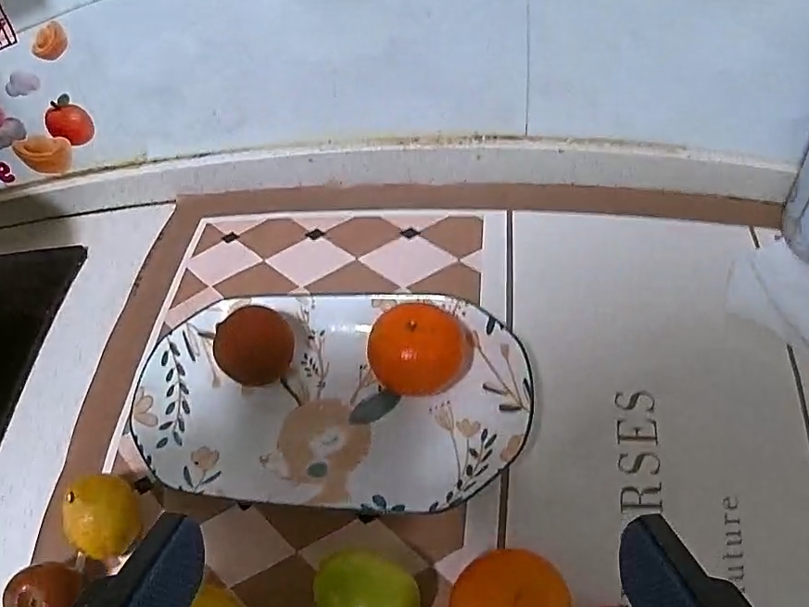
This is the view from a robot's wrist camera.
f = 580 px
Input: Along the image's horizontal, which way should someone push the bright orange near column 419, row 347 to move it toward the dark brownish orange near column 254, row 346, right or left? Format: JSON
Output: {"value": "left"}
Input: If someone blew on the yellow citrus near column 101, row 514 from the side facing the middle of the photo, which way would it drift in the image, right or left? Format: JSON
Output: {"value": "left"}
Input: Is the yellow citrus near column 101, row 514 more or less of a hazard to an arm working on the right side of the view than to one on the left? Format: JSON
Output: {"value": "less"}
Input: Does the dark brownish orange near column 254, row 346 sit sideways between the bright orange near column 419, row 347 and the image's left edge? Format: JSON
Output: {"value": "yes"}
